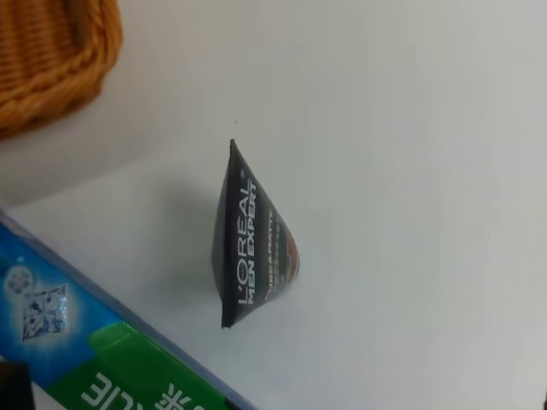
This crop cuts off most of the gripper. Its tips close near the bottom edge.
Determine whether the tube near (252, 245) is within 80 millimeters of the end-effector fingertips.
No.
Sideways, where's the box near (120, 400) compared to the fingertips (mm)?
Maybe 80 millimeters to the left.
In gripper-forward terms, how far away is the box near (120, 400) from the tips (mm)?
182 millimeters or so.
